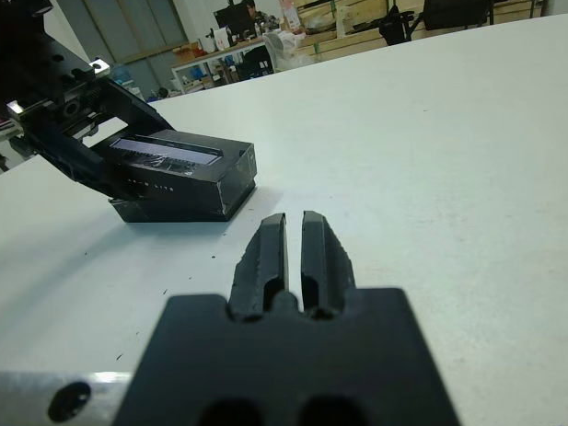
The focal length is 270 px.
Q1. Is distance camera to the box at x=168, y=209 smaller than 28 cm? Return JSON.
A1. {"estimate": true}

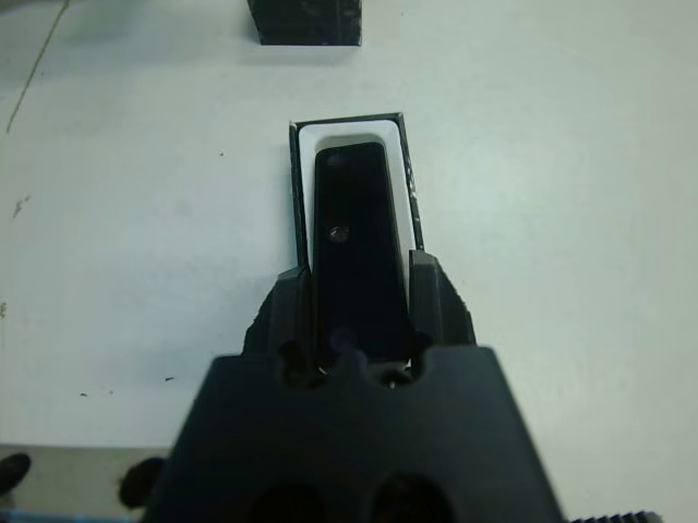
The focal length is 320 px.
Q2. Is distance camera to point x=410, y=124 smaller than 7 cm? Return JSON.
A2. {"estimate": false}

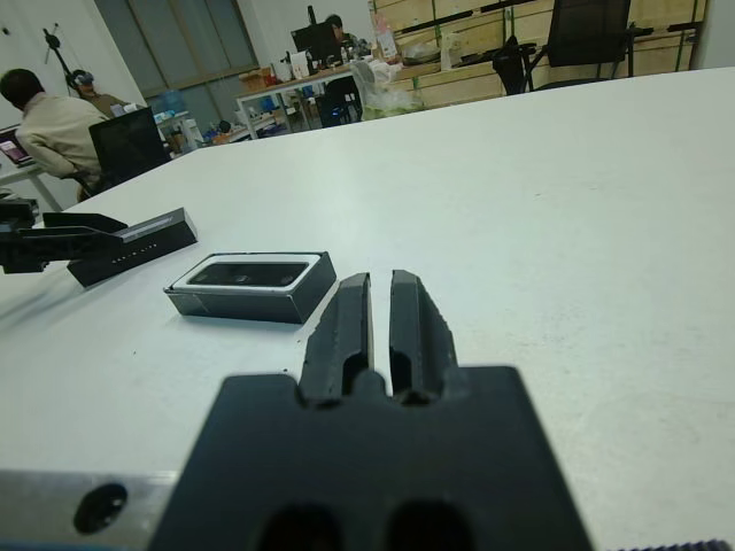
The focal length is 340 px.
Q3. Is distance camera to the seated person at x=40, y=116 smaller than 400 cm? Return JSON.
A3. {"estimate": true}

